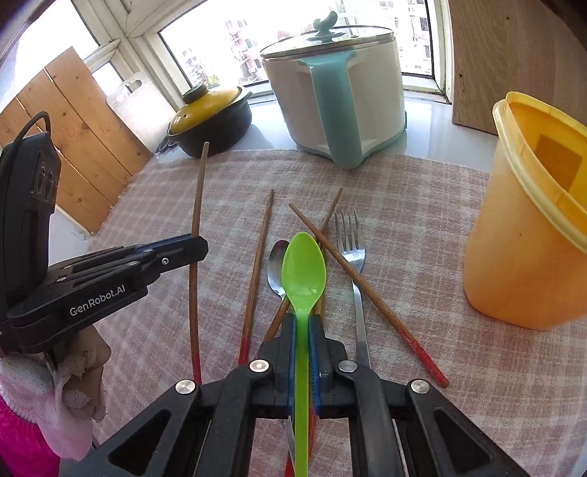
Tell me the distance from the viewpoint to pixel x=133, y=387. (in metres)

0.198

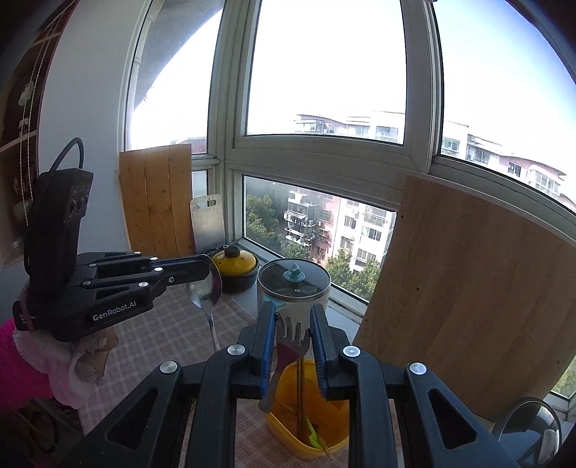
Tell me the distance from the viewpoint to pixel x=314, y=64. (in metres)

0.470

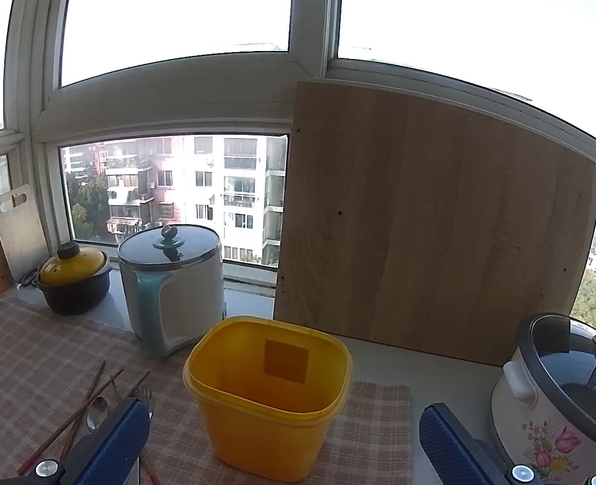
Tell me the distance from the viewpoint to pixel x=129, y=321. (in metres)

0.530

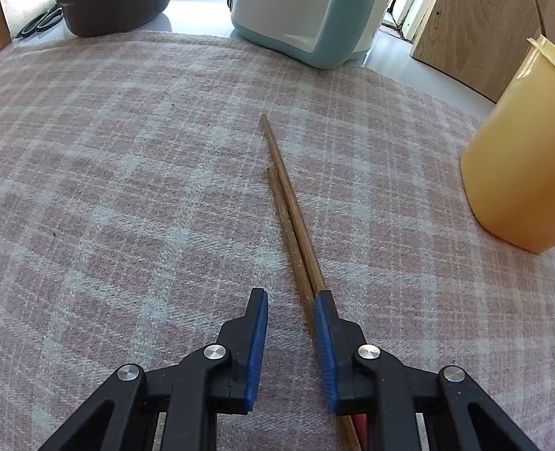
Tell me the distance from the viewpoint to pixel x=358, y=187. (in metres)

0.175

